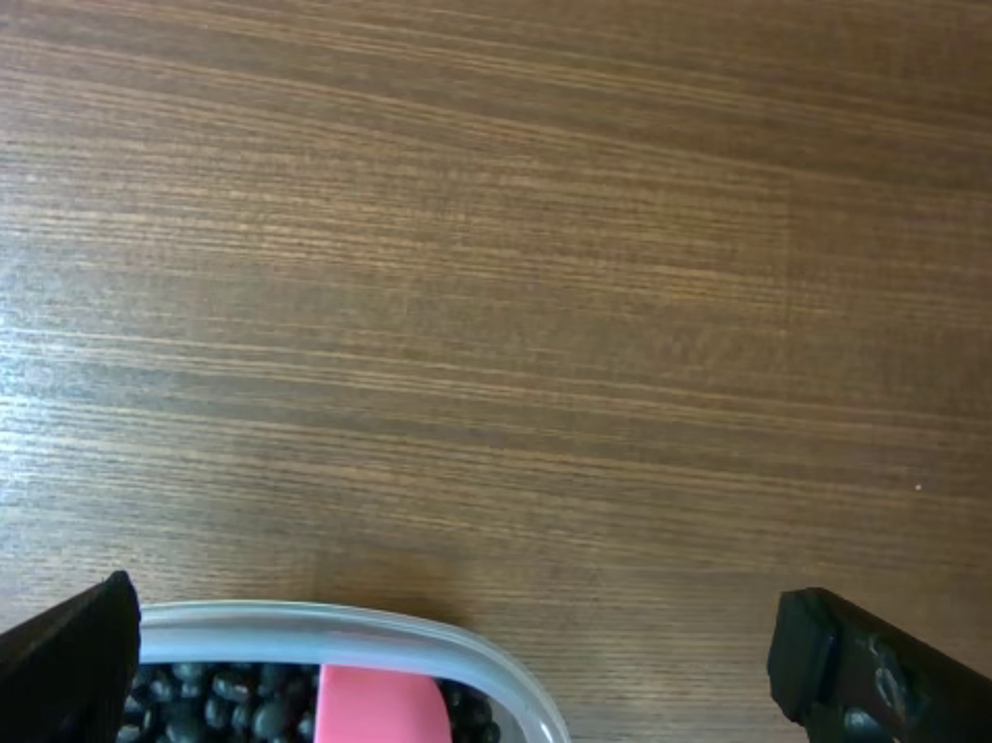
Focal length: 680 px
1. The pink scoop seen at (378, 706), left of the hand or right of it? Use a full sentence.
Relative to the gripper, the pink scoop seen at (378, 706) is on the left.
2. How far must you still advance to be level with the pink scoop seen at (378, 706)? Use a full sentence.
The forward offset of the pink scoop seen at (378, 706) from the gripper's fingertips along the tool axis is 1.9 inches.
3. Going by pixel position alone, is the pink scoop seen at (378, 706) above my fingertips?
No.
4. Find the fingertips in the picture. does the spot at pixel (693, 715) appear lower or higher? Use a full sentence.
The spot at pixel (693, 715) is lower in the picture.
